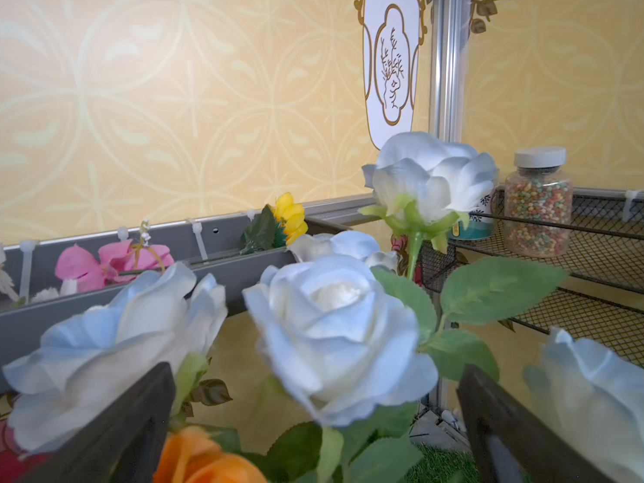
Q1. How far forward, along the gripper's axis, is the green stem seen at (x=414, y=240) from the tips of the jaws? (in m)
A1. That'd be 0.096 meters.

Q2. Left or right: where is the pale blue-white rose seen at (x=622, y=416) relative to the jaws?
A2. Pretty sure it's right.

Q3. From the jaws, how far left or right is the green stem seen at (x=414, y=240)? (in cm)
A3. For the green stem seen at (x=414, y=240): 6.6 centimeters right.

